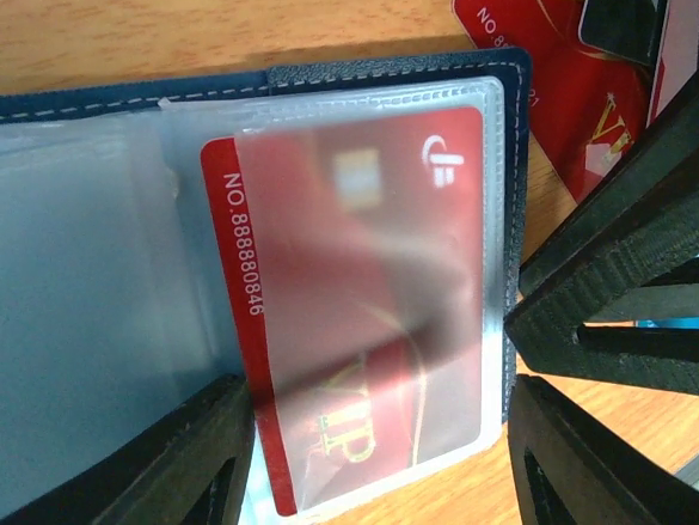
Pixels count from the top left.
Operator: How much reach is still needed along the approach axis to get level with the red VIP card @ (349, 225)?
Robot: 1.2 centimeters.
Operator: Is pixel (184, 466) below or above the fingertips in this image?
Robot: Below.
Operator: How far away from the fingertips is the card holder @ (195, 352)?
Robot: 3.8 centimeters.
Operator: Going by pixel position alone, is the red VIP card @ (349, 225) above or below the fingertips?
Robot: Above.
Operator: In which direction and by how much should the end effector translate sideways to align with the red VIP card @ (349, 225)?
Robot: Left: 0.7 centimeters.
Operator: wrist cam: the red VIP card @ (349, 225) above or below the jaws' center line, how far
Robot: Up: 3.4 centimeters.
